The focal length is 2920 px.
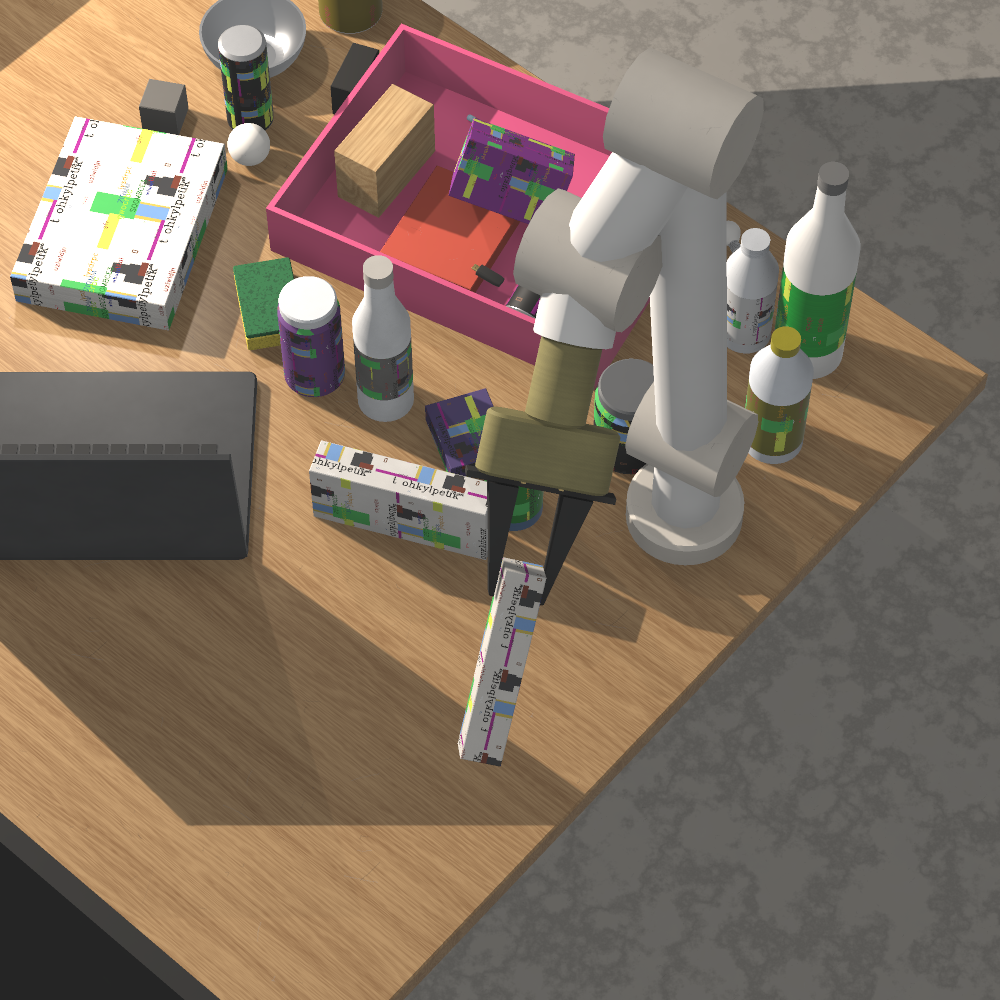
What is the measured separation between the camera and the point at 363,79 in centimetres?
325.1

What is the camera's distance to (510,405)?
10.186 ft

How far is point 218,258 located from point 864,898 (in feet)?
4.05

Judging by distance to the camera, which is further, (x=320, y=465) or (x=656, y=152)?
(x=320, y=465)

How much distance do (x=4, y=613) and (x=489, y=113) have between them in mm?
820

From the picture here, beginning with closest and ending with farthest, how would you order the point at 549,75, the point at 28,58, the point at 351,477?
the point at 351,477, the point at 28,58, the point at 549,75

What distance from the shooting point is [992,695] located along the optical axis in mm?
3928

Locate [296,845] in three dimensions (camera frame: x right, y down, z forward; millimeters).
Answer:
(-197, 335, 2827)

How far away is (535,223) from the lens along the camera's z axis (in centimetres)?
249.7

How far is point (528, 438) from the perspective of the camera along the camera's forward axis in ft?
8.33

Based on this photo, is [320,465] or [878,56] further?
[878,56]

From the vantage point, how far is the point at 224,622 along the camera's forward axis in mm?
2961

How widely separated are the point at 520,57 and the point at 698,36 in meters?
0.28

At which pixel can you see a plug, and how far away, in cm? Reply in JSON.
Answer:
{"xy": [488, 275], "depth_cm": 316.0}

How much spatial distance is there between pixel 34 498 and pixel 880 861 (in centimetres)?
140.6

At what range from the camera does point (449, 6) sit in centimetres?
459.4

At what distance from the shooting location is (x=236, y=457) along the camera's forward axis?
305.5 cm

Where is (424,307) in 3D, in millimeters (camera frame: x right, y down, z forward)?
(-82, -208, 3151)
